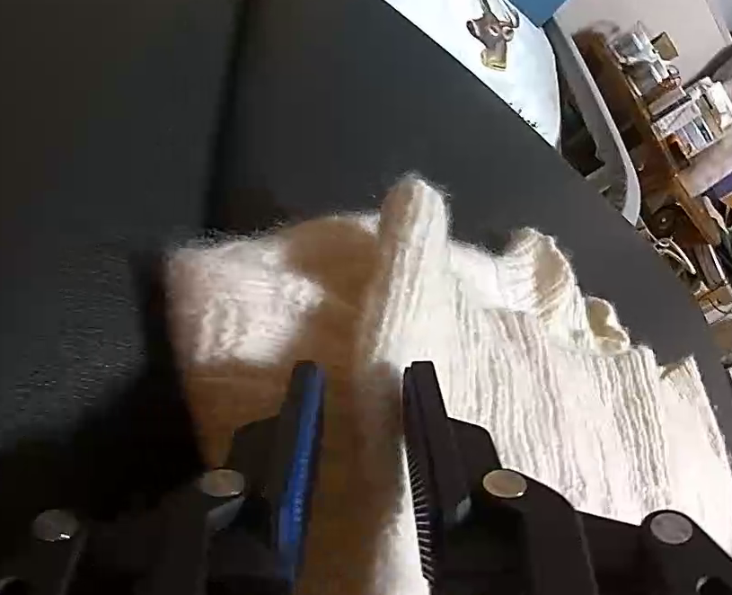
hey which is further back, the spot at pixel 546,218 or the spot at pixel 156,62
Answer:
The spot at pixel 546,218
Of the spot at pixel 586,552 and the spot at pixel 452,97, is the latter farther from the camera? Reply YES or NO.
Answer:
YES
What's the 3D distance the spot at pixel 154,381 to the spot at pixel 0,66? No need to be exact.
Answer:
106 mm
Not the pixel distance, the real one: how far is the spot at pixel 452,97 from the spot at pixel 391,68? No need to be exact.
Answer:
68 mm
